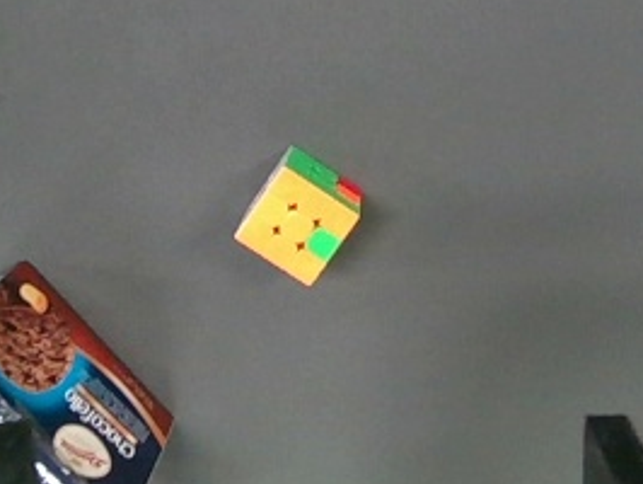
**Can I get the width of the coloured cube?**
The coloured cube is roughly 0.051 m across.

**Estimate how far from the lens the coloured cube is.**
The z-distance from the camera to the coloured cube is 0.496 m.

